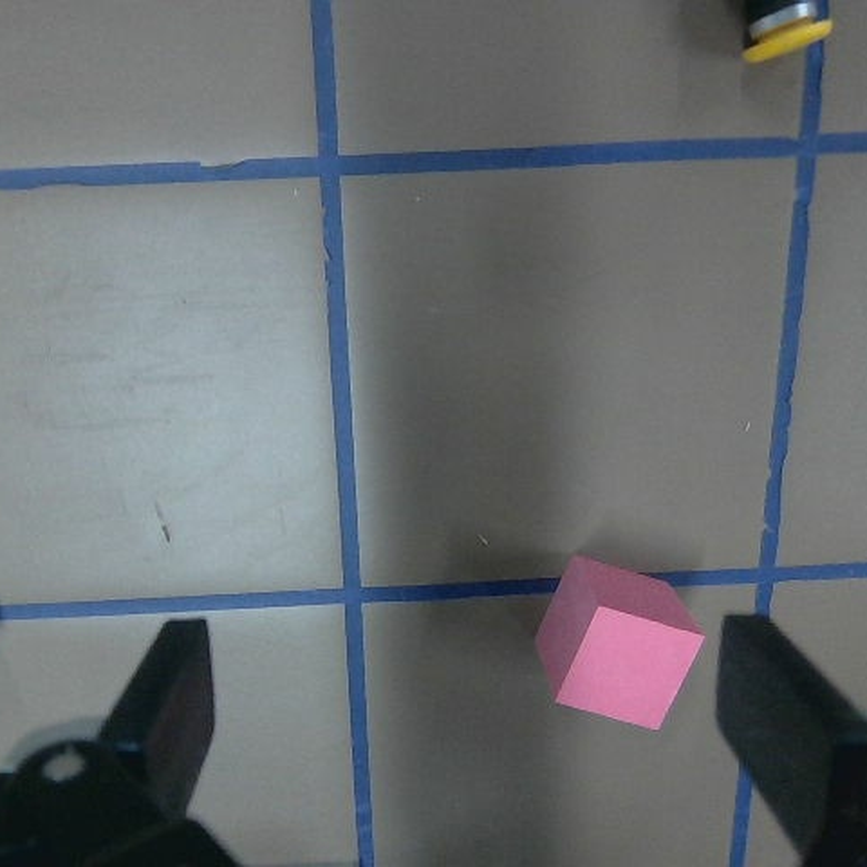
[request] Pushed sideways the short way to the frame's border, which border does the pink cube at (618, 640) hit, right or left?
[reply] right
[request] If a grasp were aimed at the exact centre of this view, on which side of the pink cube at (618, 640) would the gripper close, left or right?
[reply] left
